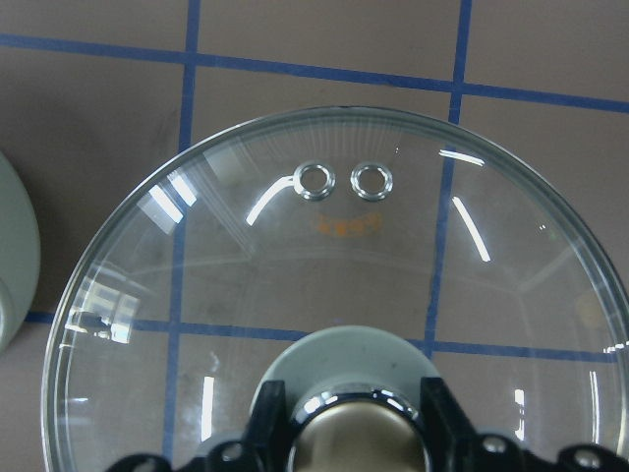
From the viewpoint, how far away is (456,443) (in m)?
0.12

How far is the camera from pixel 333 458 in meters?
0.12

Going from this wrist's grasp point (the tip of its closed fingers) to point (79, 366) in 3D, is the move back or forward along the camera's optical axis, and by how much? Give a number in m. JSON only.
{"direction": "forward", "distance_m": 0.037}

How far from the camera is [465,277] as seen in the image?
0.43 m

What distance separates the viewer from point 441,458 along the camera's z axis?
0.423 ft

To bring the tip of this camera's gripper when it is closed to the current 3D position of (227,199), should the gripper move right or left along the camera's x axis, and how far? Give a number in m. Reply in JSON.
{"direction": "left", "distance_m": 0.056}

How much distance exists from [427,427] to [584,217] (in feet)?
1.20

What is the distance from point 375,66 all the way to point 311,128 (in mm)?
225

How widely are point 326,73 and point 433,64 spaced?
9.6cm

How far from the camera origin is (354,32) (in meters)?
0.40

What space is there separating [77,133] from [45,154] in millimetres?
34

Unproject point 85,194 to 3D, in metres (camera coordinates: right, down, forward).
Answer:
(-0.206, -0.034, 0.399)

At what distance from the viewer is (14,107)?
0.39m

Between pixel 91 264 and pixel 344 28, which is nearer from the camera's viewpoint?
pixel 91 264

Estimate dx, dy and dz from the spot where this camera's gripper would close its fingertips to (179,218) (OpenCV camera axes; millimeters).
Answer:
(-77, -67, 55)

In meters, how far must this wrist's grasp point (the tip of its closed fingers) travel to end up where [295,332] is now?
0.26

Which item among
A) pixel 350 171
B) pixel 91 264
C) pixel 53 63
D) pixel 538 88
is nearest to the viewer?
pixel 91 264

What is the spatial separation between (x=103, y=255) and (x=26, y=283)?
0.21 meters

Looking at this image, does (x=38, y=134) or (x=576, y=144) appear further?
(x=576, y=144)

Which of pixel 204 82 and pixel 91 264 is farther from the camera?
pixel 204 82

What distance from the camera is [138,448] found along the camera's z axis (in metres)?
0.24

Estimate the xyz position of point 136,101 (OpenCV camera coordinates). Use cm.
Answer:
(-15.9, -11.4, 39.3)

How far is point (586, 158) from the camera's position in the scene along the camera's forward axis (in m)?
0.42

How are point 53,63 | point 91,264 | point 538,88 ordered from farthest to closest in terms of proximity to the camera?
1. point 538,88
2. point 53,63
3. point 91,264

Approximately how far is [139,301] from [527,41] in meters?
0.39

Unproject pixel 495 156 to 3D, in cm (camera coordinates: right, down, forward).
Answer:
(7.7, -3.3, 19.9)

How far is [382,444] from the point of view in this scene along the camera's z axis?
124mm
